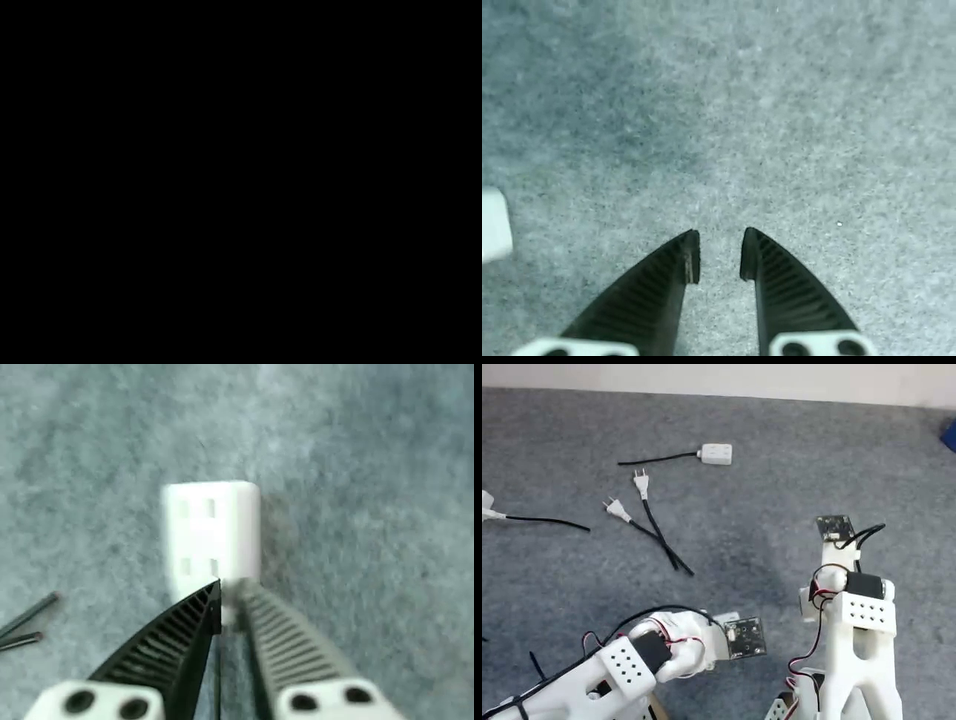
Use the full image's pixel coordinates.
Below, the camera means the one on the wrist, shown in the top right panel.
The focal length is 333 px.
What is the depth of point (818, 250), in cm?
16.9
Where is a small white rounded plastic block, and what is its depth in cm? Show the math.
Pixel: (493, 222)
Endpoints: (497, 188), (497, 259)
Size in the image = 259 - 188 = 71 px
Actual size ≈ 3.3 cm
Distance from the camera = focal length × actual size / size in the image = 333 × 3.3 / 71 = 15.5 cm
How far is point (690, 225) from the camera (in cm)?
16.2
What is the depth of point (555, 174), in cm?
15.4
